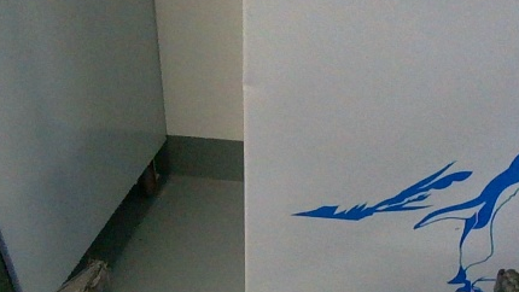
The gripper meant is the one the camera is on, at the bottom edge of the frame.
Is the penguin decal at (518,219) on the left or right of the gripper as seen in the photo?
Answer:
Right.
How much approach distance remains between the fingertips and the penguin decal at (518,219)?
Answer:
0.19 m.
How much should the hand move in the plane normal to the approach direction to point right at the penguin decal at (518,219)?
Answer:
Right by 0.17 m, then down by 0.12 m.
